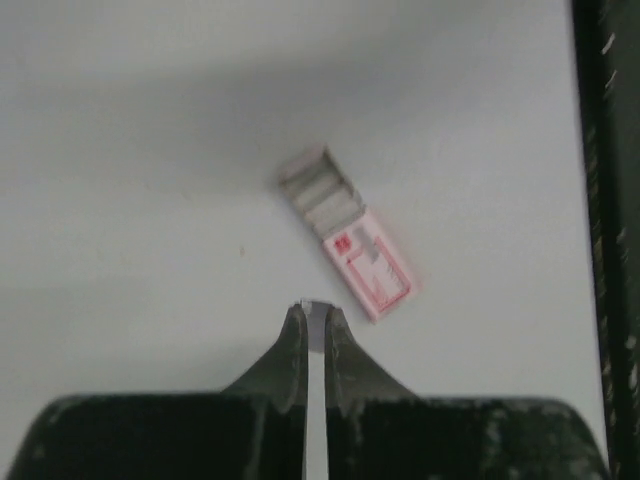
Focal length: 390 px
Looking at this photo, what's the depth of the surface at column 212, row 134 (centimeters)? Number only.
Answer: 27.8
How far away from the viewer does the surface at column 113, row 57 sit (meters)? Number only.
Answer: 0.275
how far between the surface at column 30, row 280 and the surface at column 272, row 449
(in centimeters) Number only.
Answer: 31.9
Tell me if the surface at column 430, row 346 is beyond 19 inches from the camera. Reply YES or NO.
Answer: NO.
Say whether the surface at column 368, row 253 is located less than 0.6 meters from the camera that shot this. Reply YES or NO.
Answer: YES.
